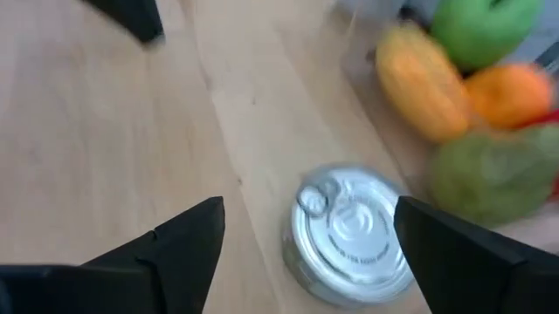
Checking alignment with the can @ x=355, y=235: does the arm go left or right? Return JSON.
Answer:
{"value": "right"}
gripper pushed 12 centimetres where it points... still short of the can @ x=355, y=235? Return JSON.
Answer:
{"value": false}
